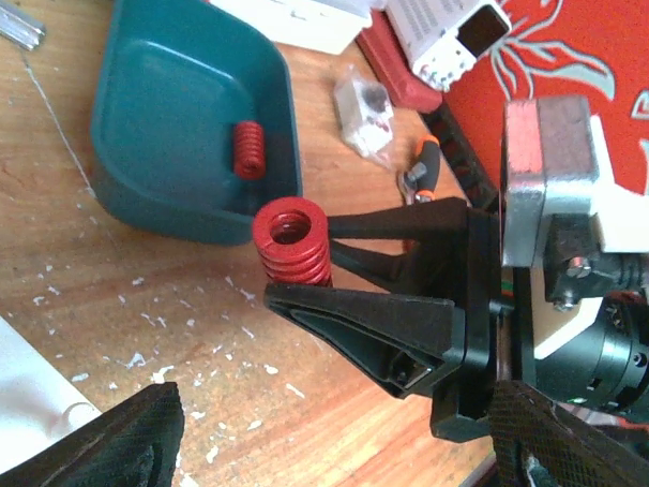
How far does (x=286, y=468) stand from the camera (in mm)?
308

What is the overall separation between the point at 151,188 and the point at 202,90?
0.144 metres

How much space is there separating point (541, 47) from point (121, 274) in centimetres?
68.6

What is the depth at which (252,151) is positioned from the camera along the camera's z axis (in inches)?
15.83

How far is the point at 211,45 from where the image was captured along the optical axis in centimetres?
44.0

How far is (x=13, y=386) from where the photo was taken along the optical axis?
23.0 cm

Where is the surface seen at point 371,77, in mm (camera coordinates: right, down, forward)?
(76, -269, 682)

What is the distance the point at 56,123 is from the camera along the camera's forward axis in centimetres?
33.3

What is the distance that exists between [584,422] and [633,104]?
2.233 feet

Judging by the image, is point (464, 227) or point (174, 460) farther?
point (464, 227)

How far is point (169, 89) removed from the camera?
0.414 m

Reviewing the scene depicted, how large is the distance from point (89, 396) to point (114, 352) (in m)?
0.031

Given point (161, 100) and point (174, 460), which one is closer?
point (174, 460)

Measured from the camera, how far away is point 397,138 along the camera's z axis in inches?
25.25

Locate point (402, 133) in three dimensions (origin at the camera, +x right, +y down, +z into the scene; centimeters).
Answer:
(12.2, -17.2, 65.7)

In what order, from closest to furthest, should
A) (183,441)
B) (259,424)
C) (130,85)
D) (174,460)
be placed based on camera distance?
(174,460), (183,441), (259,424), (130,85)

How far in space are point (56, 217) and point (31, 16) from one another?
19.7cm

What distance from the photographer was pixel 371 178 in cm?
55.1

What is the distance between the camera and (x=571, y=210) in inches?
4.19

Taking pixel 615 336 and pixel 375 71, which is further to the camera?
pixel 375 71

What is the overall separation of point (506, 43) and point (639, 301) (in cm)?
65.1

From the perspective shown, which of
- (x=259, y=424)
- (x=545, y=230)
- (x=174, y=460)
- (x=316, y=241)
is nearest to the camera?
(x=174, y=460)

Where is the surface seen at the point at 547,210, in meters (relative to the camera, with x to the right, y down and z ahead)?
(0.059, -0.009, 0.109)
